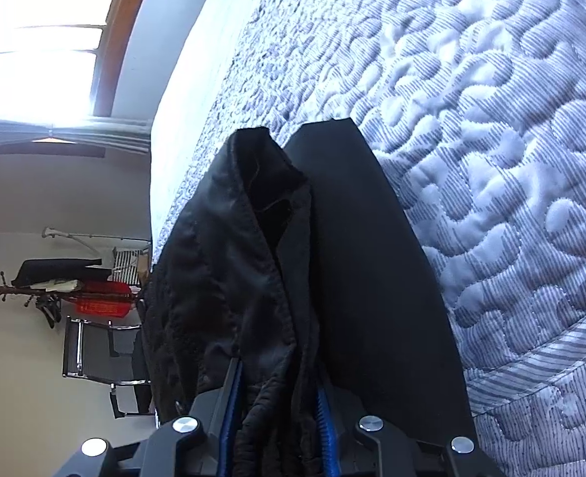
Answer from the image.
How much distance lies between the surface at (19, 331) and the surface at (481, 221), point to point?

2836 mm

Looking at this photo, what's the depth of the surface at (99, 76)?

1600 mm

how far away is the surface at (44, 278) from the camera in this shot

1719 mm

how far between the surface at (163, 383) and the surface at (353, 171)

201 mm

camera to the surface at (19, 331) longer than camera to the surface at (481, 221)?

yes

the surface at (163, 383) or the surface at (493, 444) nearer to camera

the surface at (493, 444)

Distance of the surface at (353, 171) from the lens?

140 mm

